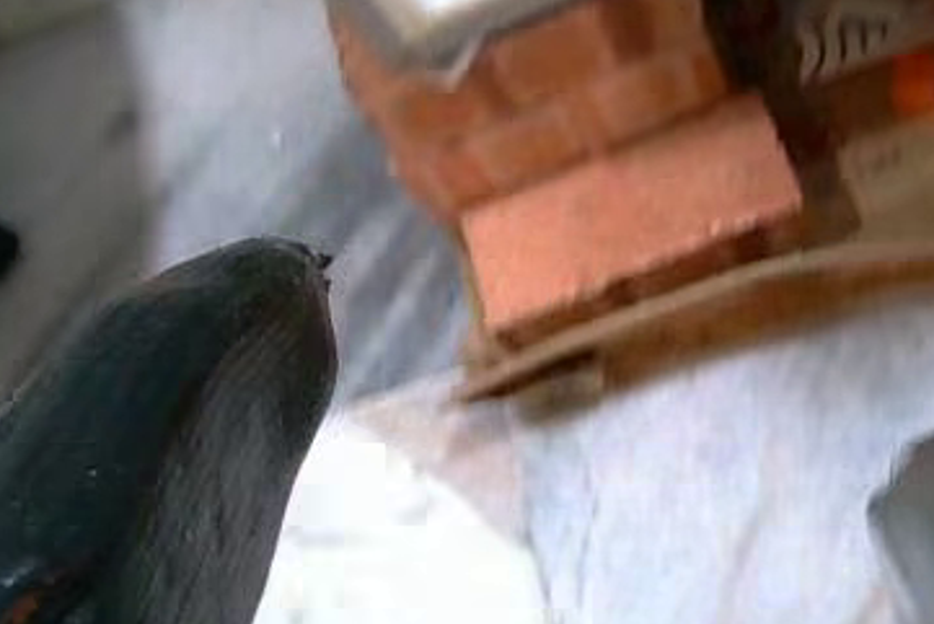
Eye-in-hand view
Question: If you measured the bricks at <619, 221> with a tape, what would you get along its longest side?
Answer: 0.203 meters

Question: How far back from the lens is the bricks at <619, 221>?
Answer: 0.640 meters

